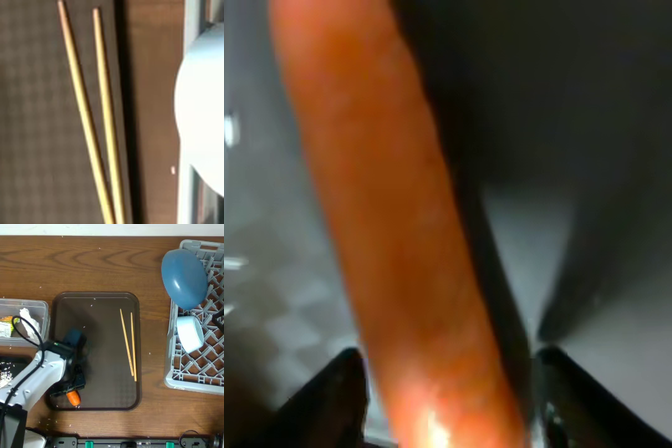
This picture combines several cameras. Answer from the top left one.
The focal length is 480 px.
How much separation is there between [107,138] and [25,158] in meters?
0.100

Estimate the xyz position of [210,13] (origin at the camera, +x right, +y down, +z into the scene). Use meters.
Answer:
(0.061, -0.062, 0.296)

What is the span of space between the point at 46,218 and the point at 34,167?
5.0 cm

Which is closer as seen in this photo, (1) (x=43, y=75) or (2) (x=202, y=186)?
(2) (x=202, y=186)

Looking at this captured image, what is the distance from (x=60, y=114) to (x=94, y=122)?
0.125 feet

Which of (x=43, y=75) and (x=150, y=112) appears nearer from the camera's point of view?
(x=150, y=112)

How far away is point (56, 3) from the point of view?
466mm

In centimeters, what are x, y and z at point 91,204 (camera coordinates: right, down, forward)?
(-1.7, 8.3, 44.3)

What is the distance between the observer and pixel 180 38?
395 mm

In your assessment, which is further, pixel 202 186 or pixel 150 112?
pixel 150 112

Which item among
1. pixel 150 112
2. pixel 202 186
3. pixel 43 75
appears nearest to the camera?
pixel 202 186

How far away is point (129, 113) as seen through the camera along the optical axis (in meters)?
0.422

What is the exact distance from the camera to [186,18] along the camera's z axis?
11.23 inches

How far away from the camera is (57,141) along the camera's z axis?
0.465 metres

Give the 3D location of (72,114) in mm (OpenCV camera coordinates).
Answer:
(-33, 3, 455)

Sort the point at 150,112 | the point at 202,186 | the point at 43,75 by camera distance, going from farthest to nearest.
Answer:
the point at 43,75 → the point at 150,112 → the point at 202,186

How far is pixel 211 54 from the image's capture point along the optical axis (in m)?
0.257

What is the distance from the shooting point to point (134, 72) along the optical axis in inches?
16.53

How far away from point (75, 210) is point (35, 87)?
0.398ft

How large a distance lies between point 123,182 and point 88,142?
5.0 cm

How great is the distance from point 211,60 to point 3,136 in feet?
0.975

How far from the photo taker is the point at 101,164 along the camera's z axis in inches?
17.14

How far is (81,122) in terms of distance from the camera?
0.449 meters
